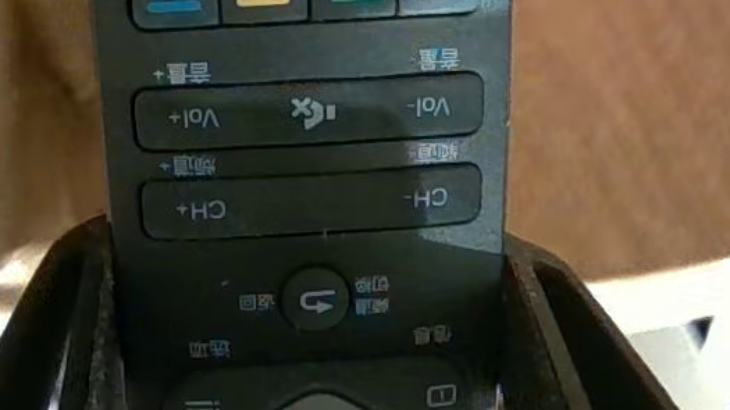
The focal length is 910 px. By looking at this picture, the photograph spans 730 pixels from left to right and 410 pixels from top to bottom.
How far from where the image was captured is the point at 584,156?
8.87 inches

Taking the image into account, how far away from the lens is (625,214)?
21.6cm

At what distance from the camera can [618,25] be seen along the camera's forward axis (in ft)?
0.811

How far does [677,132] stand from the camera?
22.7 cm

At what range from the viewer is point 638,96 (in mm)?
234

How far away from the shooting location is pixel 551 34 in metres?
0.248
